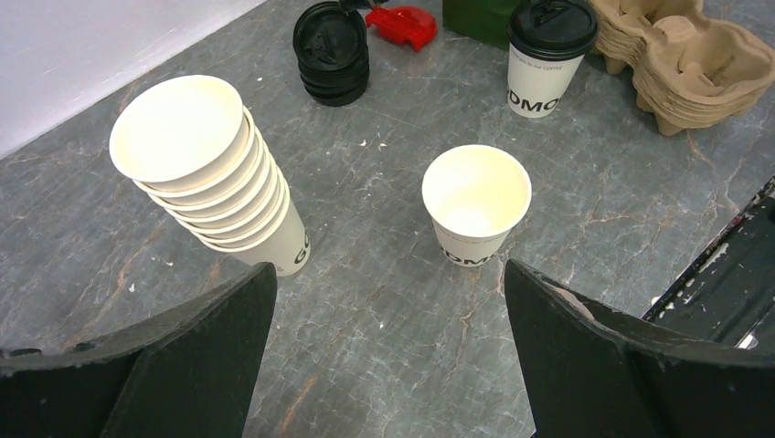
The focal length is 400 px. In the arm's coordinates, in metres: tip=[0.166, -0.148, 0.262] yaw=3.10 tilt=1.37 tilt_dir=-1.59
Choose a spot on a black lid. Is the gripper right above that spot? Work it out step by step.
Black lid: at (553, 25)
Where the gripper would land: (422, 364)
Gap right in the picture ~ 0.150 m
Gap up in the picture ~ 0.302 m
Picture right, in the arm's axes = (cos(yaw), sin(yaw)) = (cos(3.10), sin(3.10)) = (-0.999, 0.042)
Picture up, in the arm's axes = (-sin(yaw), cos(yaw)) = (-0.042, -0.999)
Move = gap right * picture right + gap up * picture up = 0.150 * (-0.999, 0.042) + 0.302 * (-0.042, -0.999) = (-0.163, -0.295) m
Goal = tip + move = (0.166, -0.148) + (-0.163, -0.295) = (0.003, -0.443) m
Length of the move = sqrt((-0.163)**2 + (-0.295)**2) = 0.337 m
Lined up (within 0.02 m)? 0.337 >= 0.02, so no
